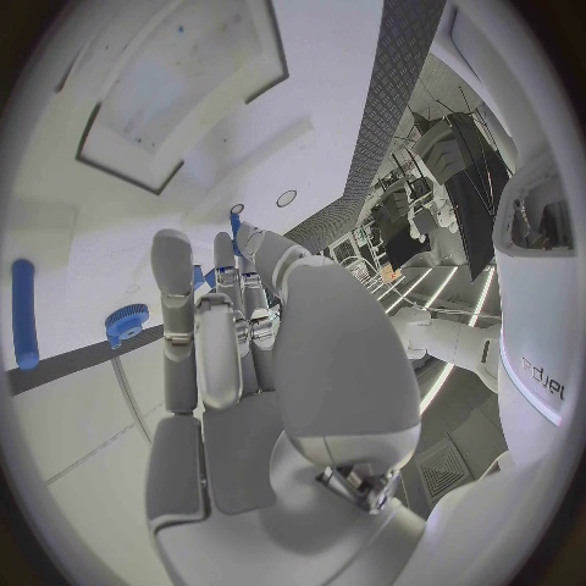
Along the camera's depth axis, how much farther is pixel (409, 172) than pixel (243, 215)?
5.2 ft
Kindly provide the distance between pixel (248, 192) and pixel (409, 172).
8.9 ft
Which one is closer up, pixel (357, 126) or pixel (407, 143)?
pixel (357, 126)
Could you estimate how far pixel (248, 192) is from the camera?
0.4 ft
